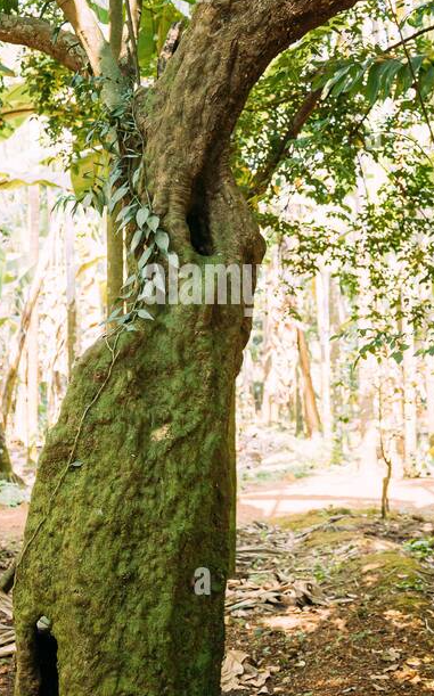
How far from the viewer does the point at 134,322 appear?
11.9 feet

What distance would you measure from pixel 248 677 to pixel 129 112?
3464mm

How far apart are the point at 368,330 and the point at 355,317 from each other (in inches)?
17.4

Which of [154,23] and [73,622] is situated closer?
[73,622]

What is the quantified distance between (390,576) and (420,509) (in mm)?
4469

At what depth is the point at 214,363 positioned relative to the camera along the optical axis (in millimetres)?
3638

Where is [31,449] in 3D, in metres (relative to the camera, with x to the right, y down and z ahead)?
(-4.10, 2.23, 19.70)

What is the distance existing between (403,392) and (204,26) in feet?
31.2

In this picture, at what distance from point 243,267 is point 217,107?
0.67 m

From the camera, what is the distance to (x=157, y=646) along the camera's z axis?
3.35 m

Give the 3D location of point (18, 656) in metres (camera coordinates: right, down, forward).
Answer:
(-0.78, 1.21, 3.51)

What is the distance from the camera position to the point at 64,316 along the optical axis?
20.0 m

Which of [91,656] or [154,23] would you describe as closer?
[91,656]

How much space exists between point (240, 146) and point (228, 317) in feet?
13.3

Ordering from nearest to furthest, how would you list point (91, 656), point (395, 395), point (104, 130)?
point (91, 656) < point (104, 130) < point (395, 395)

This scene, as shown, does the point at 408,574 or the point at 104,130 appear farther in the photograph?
the point at 408,574

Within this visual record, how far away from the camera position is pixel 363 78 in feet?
12.8

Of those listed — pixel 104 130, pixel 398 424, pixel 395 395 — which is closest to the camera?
pixel 104 130

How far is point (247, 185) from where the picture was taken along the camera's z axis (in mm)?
7234

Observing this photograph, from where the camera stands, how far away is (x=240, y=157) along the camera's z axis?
7726mm

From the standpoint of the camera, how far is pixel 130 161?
155 inches

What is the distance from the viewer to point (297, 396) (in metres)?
25.2

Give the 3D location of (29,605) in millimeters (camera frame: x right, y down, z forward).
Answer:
(-735, 1005, 3494)
